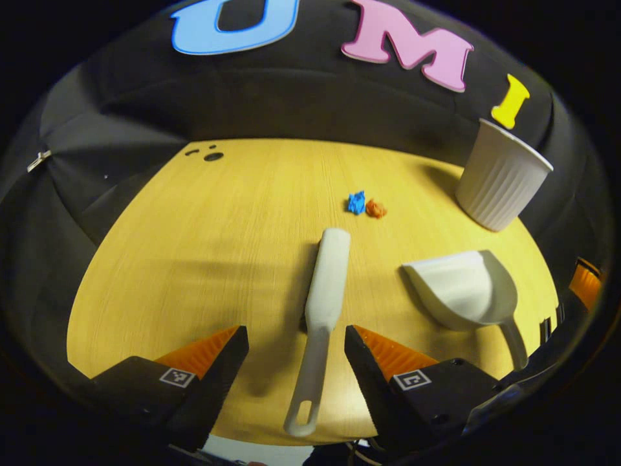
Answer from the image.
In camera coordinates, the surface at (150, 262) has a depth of twenty-three centimetres.
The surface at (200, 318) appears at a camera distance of twenty centimetres.
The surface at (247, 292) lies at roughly twenty-three centimetres from the camera.
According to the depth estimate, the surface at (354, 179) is forty-three centimetres from the camera.
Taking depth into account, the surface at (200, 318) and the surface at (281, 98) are fifty-six centimetres apart.
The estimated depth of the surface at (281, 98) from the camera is forty-two centimetres.
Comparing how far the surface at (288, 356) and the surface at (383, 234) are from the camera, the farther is the surface at (383, 234).
